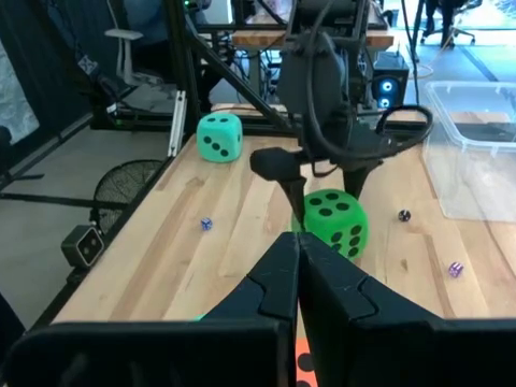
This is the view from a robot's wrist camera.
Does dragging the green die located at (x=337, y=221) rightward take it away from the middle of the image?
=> Yes
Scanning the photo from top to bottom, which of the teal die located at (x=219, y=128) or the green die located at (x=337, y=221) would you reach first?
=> The teal die
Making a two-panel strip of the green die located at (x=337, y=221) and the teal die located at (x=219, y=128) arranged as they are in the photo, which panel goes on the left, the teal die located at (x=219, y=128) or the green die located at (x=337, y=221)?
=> The teal die
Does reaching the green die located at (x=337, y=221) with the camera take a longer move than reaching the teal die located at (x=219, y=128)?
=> No
